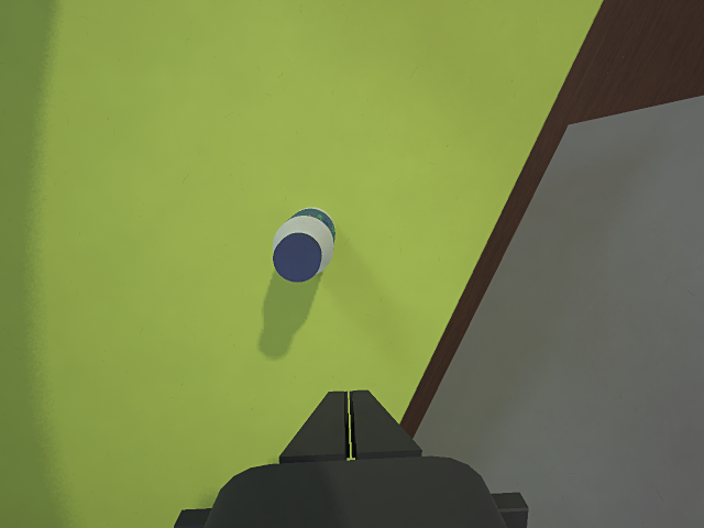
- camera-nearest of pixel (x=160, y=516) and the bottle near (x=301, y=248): the bottle near (x=301, y=248)
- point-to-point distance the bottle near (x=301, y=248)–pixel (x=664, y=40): 119.3 cm
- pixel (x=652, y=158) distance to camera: 65.3 cm
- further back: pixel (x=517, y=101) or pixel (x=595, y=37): pixel (x=595, y=37)
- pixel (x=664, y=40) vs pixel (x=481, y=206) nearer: pixel (x=481, y=206)
